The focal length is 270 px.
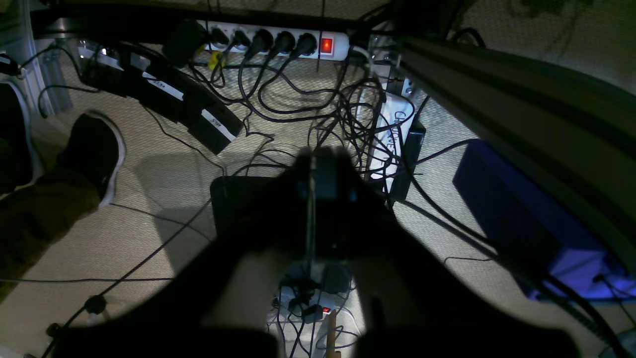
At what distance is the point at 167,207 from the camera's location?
0.69 meters

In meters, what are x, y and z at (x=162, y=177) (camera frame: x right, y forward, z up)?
(-0.387, 0.645, 0.010)

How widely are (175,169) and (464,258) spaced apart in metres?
0.80

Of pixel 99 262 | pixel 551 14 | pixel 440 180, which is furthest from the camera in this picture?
pixel 99 262

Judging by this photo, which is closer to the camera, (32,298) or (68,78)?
(68,78)

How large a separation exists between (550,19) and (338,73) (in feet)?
1.29

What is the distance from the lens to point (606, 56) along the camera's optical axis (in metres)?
0.50

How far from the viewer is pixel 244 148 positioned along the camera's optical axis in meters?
0.61

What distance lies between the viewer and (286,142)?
60.4 centimetres

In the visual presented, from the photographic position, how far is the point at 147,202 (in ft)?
2.25

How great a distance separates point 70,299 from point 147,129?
26.65 inches

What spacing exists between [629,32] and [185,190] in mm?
966

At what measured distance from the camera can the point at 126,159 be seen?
62.5 cm

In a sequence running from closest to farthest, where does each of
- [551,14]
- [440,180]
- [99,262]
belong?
[551,14]
[440,180]
[99,262]

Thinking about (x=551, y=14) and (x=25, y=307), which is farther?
(x=25, y=307)

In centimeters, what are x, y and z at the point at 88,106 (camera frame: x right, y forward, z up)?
(-49.5, 56.3, 16.0)

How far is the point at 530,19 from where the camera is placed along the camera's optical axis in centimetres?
48.2

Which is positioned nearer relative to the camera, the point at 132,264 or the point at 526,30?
the point at 526,30

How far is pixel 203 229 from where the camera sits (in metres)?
0.72

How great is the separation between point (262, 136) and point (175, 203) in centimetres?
29.8

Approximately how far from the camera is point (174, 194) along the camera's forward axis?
668mm

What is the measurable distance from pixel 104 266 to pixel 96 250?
0.215 feet

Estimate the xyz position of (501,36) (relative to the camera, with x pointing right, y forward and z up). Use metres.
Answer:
(0.332, 0.499, 0.272)
